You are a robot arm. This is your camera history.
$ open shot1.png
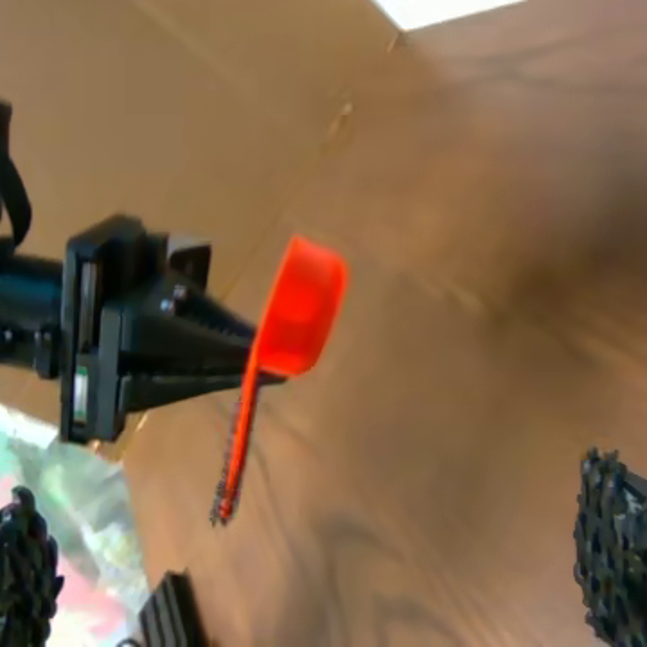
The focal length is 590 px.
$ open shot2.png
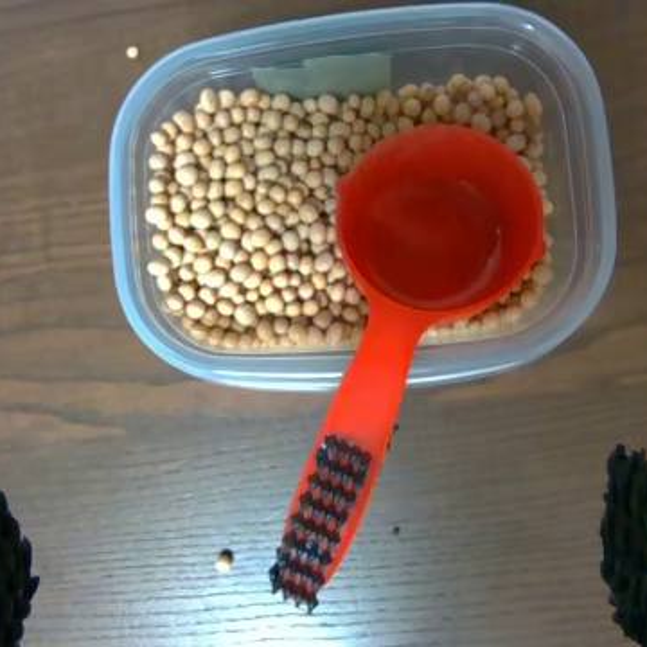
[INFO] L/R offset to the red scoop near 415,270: Right by 40 mm.
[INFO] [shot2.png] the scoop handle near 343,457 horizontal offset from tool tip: Right by 15 mm.
